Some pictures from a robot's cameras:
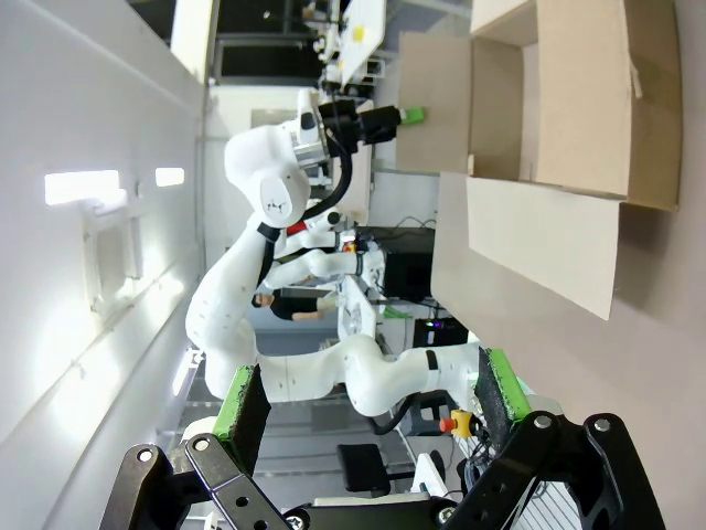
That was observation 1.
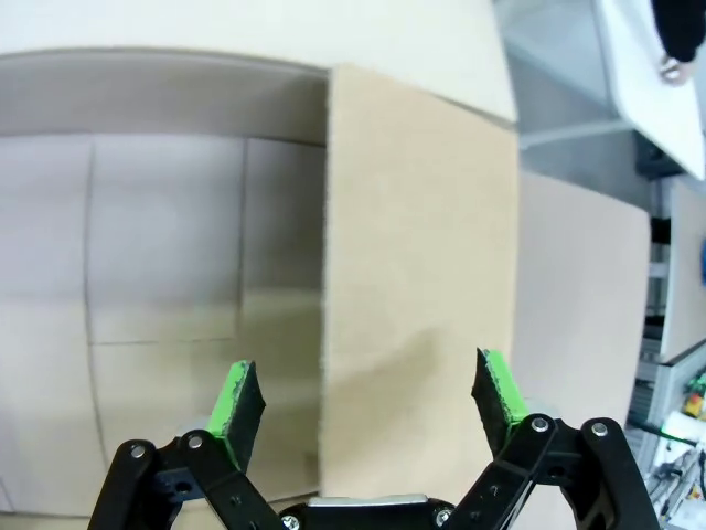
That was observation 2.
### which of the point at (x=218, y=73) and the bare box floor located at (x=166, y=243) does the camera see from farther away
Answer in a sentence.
I think the bare box floor located at (x=166, y=243).

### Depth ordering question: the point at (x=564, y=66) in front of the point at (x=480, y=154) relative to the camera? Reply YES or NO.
NO

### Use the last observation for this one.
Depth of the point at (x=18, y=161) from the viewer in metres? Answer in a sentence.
I'd say 0.17 m.

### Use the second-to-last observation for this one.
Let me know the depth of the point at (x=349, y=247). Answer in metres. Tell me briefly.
2.38 m, roughly.

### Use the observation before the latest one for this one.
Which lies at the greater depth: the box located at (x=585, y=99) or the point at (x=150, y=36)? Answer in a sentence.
The point at (x=150, y=36) is the farther one.

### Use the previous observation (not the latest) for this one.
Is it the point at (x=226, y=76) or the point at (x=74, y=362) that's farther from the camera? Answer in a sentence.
The more distant is the point at (x=226, y=76).

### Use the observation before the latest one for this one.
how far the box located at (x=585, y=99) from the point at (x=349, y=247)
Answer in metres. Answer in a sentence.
That's roughly 2.06 m.

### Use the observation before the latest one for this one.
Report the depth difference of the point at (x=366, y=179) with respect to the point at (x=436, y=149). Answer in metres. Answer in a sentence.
My estimate is 1.41 m.

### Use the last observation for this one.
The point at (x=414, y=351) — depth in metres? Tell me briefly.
About 0.16 m.

